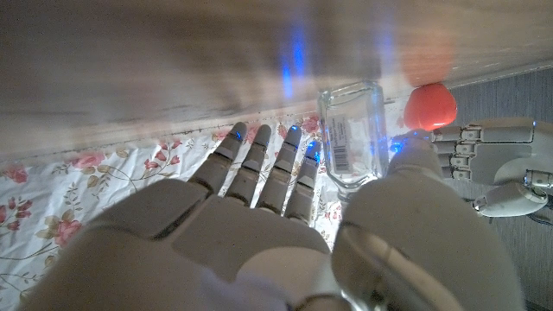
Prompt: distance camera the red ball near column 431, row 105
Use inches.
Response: 9.9 in

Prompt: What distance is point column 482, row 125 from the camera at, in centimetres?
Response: 27.8 cm

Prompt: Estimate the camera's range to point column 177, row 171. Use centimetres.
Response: 48.7 cm

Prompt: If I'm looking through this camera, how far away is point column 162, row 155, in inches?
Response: 18.5 in

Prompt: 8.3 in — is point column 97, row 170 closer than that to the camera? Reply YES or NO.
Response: NO

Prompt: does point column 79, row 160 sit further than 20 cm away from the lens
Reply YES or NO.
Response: YES

